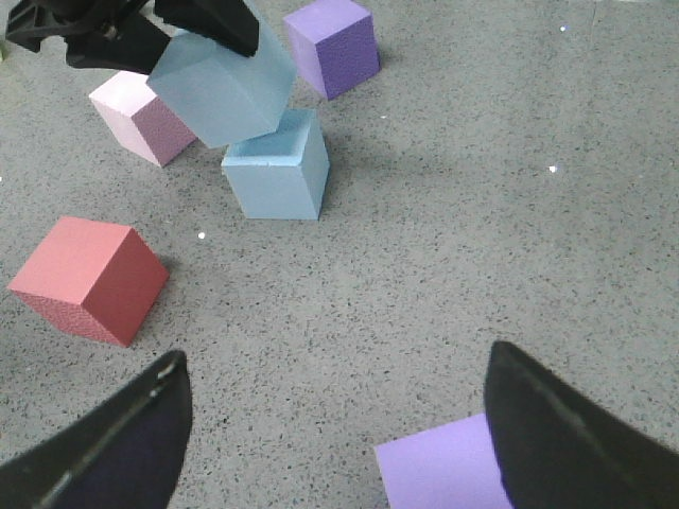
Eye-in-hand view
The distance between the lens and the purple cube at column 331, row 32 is 45 centimetres.
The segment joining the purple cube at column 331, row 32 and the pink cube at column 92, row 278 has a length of 28 centimetres.
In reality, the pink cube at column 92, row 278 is 8 centimetres wide.
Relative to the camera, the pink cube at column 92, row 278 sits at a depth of 33 centimetres.
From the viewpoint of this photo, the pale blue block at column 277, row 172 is 37 centimetres away.
